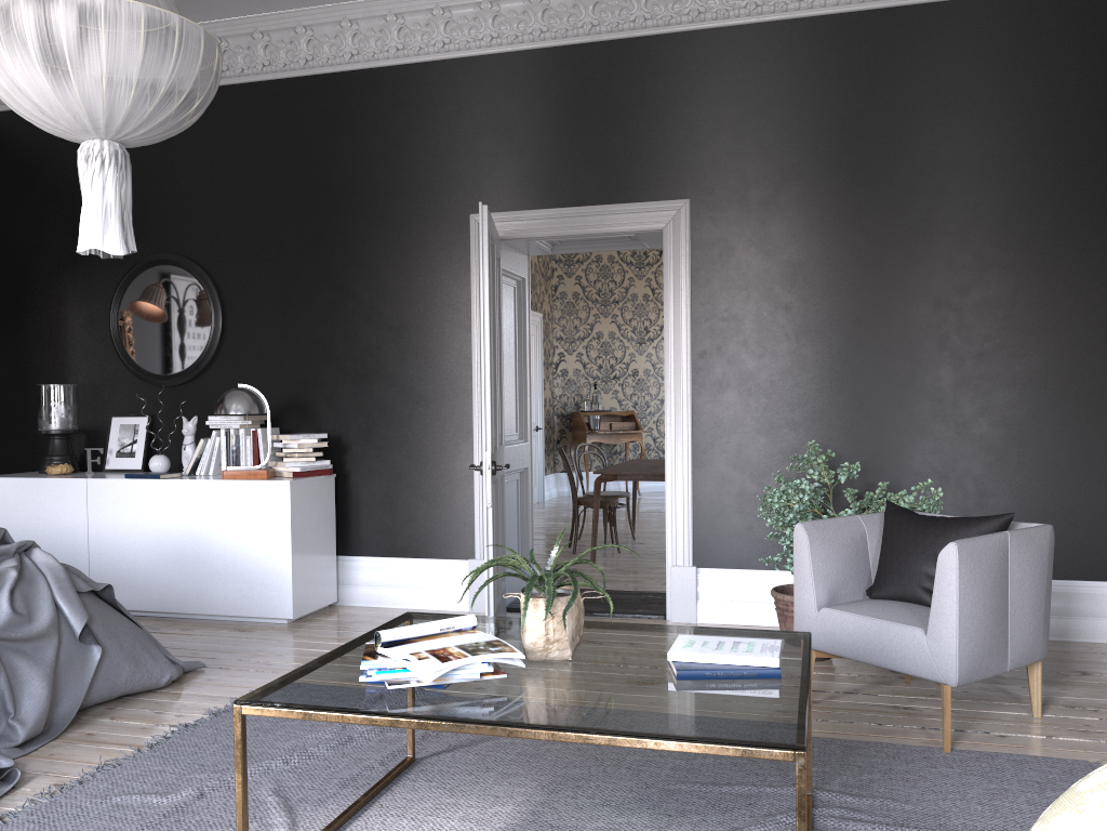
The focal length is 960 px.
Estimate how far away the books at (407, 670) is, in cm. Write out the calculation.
Edge pixels: (360, 669), (492, 669)
Real span: about 36.9 cm
Span in the image = 492 - 360 = 132 px
Distance = focal length * real span / span in the image = 960 * 36.9 / 132 = 268.4 cm
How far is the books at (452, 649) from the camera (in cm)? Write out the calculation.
Edge pixels: (360, 668), (509, 643)
Real span: about 41.8 cm
Span in the image = sqrt((509 - 360)^2 + (668 - 643)^2) = 151 px
Distance = focal length * real span / span in the image = 960 * 41.8 / 151 = 265.7 cm
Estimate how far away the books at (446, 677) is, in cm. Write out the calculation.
Edge pixels: (385, 684), (502, 670)
Real span: about 32.7 cm
Span in the image = sqrt((502 - 385)^2 + (684 - 670)^2) = 118 px
Distance = focal length * real span / span in the image = 960 * 32.7 / 118 = 266.0 cm
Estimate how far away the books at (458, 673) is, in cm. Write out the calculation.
Edge pixels: (358, 677), (494, 669)
Real span: about 37.6 cm
Span in the image = sqrt((494 - 358)^2 + (677 - 669)^2) = 136 px
Distance = focal length * real span / span in the image = 960 * 37.6 / 136 = 265.4 cm
